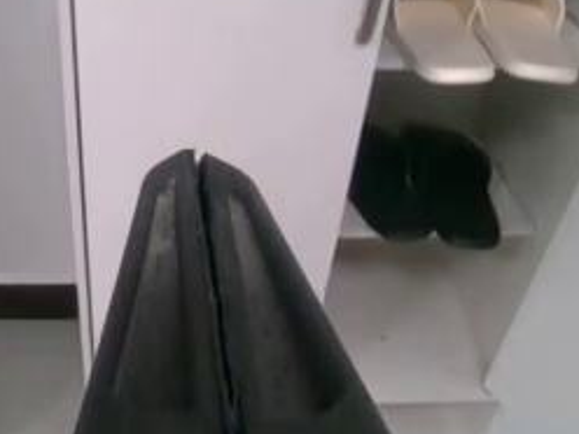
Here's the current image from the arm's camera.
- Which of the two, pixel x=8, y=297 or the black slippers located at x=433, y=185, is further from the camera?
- pixel x=8, y=297
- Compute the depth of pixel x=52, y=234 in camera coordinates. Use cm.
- approx. 102.0 cm
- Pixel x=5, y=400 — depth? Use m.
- approx. 0.982 m
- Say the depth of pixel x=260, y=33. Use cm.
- approx. 59.0 cm
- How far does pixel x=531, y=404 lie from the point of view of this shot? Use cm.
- approx. 89.1 cm
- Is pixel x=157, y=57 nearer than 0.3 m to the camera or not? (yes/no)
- no
